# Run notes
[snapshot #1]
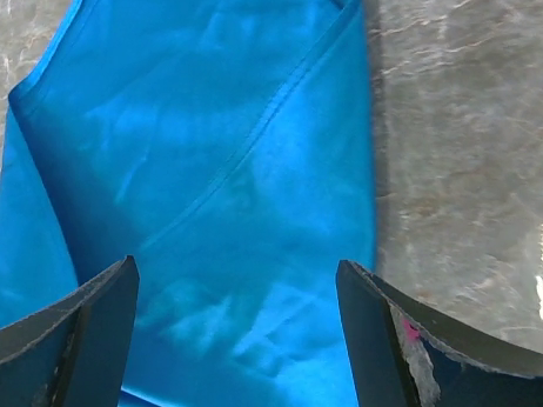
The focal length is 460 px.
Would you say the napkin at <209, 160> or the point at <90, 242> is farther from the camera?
the point at <90, 242>
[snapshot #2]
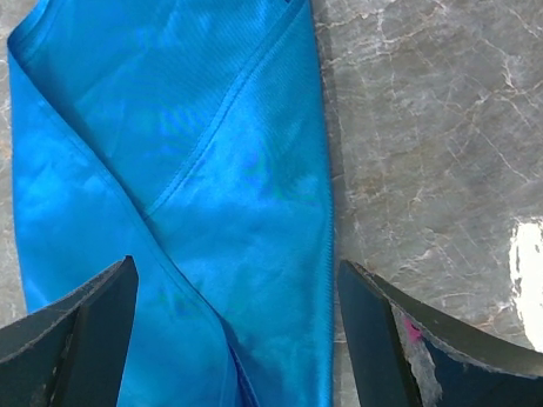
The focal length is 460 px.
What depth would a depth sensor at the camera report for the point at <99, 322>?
around 10.7 centimetres
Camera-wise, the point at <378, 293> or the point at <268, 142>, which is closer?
the point at <378, 293>
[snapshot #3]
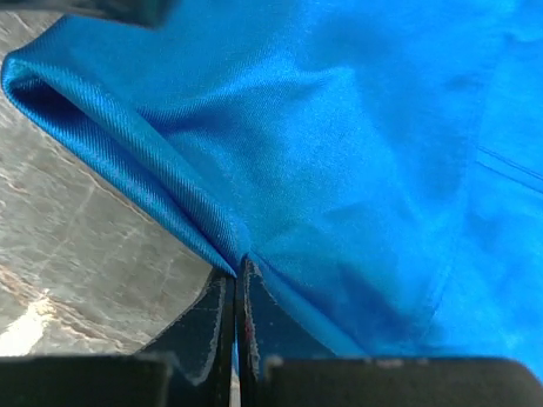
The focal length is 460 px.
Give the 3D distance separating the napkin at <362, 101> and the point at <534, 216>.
around 9.5 centimetres
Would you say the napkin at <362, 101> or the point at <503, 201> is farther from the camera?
the point at <503, 201>
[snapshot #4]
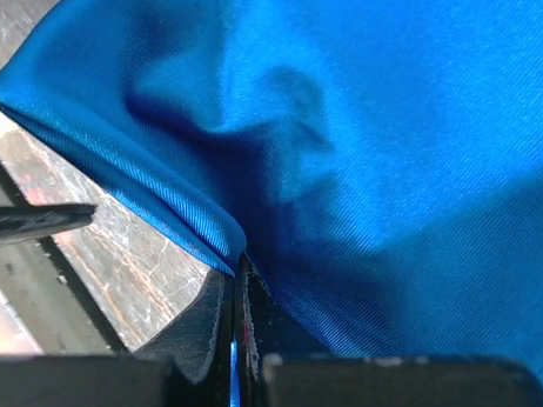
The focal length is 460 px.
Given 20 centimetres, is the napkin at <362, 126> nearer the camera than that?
yes
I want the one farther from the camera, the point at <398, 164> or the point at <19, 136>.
the point at <19, 136>
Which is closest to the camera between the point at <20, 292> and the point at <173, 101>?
the point at <173, 101>
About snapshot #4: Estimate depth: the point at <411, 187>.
around 10.1 centimetres
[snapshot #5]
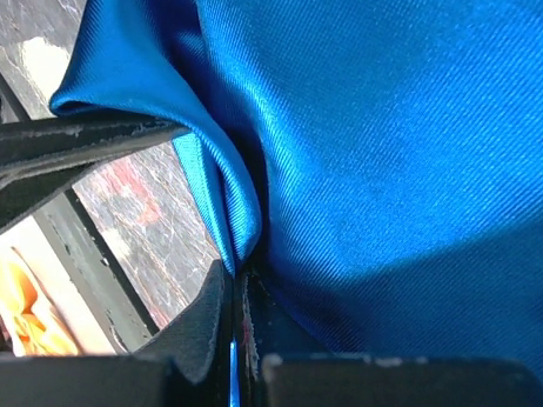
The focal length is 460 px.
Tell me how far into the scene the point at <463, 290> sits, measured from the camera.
around 9.0 centimetres
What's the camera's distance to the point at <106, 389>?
around 3.2 centimetres
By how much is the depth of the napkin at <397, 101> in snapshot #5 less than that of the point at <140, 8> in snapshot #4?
2.3 centimetres
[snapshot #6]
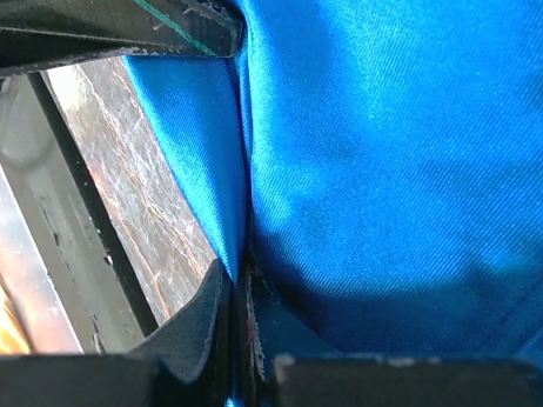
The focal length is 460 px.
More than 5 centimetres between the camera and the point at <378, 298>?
yes
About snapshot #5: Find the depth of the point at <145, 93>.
around 10.1 centimetres
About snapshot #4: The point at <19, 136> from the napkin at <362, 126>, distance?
around 18.3 centimetres
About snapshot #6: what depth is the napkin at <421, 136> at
around 9.3 centimetres
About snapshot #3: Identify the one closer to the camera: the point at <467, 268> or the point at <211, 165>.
the point at <211, 165>
